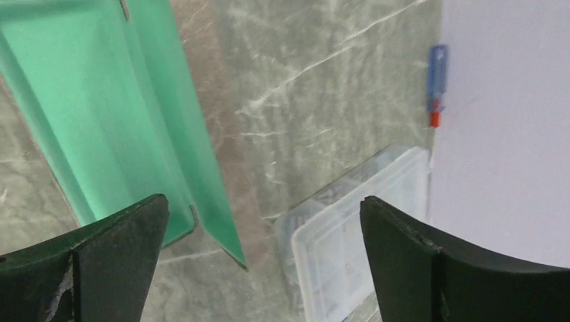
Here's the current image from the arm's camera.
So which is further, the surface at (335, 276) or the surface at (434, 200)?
That would be the surface at (434, 200).
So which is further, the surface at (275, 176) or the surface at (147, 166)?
That would be the surface at (275, 176).
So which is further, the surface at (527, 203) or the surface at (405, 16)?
That would be the surface at (527, 203).
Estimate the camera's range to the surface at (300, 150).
12.2 inches.
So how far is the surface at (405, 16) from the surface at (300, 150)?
approx 7.7 inches
